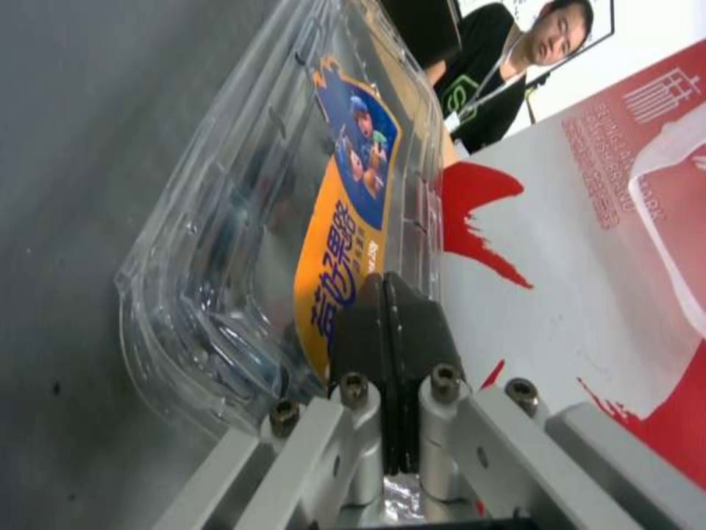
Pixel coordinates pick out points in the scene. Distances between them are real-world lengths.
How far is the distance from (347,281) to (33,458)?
0.325 feet

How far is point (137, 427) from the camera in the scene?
8.8cm

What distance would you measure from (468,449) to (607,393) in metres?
0.19

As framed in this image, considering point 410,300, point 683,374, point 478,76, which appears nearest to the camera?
point 410,300

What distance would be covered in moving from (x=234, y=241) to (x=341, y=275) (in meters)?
0.04

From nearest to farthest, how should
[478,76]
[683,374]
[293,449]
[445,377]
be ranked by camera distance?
[293,449]
[445,377]
[683,374]
[478,76]

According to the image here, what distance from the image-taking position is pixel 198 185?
122 millimetres

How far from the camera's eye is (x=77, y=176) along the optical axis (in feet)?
0.29

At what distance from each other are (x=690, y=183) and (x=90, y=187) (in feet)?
1.03

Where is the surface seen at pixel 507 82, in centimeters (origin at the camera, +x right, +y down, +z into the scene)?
(76.4, -68.8, 174.8)

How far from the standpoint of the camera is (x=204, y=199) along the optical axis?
12.1 centimetres

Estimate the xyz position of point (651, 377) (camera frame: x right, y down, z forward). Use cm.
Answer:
(17.7, 4.8, 21.0)

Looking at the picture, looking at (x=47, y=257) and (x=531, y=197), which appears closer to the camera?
(x=47, y=257)

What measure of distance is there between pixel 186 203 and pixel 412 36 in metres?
0.41

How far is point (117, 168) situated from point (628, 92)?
355 millimetres

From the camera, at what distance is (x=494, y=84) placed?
1756 millimetres

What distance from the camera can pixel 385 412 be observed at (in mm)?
100

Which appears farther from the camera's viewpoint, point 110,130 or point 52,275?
point 110,130

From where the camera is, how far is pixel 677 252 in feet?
0.72

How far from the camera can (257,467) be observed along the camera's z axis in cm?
8.2

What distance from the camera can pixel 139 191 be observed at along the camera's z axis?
0.10 m

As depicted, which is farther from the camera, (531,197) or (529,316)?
(531,197)

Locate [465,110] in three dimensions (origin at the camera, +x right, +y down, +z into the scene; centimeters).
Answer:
(58.0, -60.8, 183.1)
